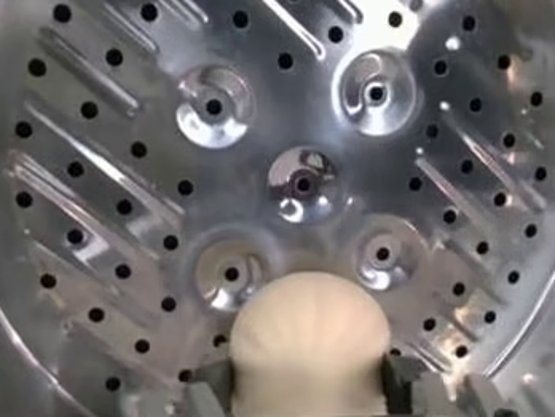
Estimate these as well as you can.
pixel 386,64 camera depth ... 23.4 cm.
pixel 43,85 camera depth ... 21.2 cm.
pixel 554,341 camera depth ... 24.7 cm.
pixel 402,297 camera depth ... 25.5 cm.
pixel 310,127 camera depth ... 23.3 cm.
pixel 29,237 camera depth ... 21.9 cm.
